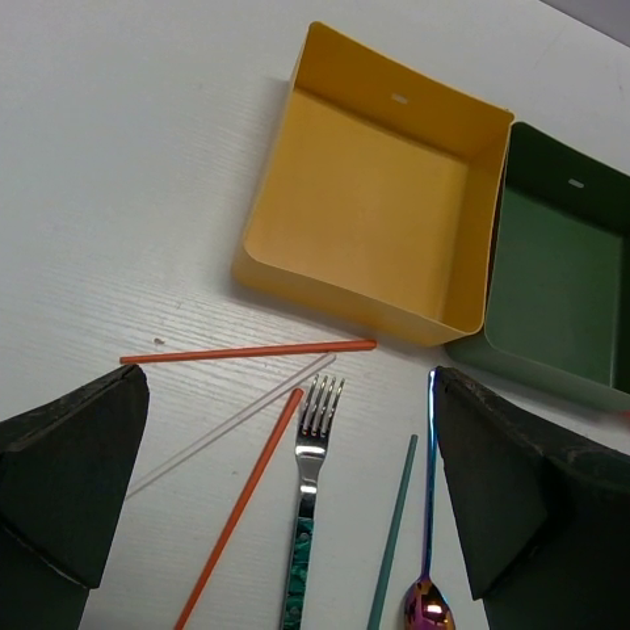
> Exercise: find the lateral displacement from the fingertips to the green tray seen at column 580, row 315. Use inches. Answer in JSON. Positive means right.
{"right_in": 10.2}
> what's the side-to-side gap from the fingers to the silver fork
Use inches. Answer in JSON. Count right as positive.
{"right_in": 0.6}
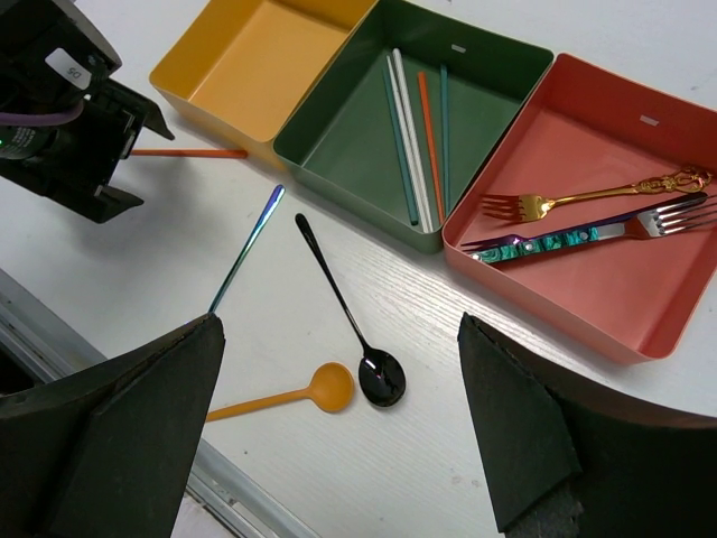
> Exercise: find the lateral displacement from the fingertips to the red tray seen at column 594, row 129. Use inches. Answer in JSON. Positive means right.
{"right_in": 9.0}
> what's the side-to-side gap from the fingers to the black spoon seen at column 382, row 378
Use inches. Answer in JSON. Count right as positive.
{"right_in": 1.0}
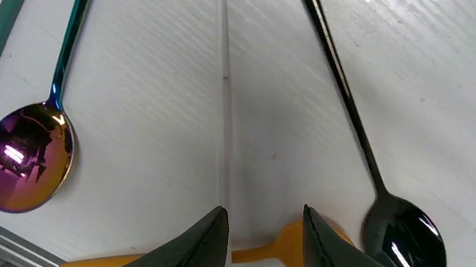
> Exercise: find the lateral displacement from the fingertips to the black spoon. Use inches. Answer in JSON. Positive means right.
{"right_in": 2.6}
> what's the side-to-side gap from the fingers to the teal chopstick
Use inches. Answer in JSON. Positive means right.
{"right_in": -4.2}
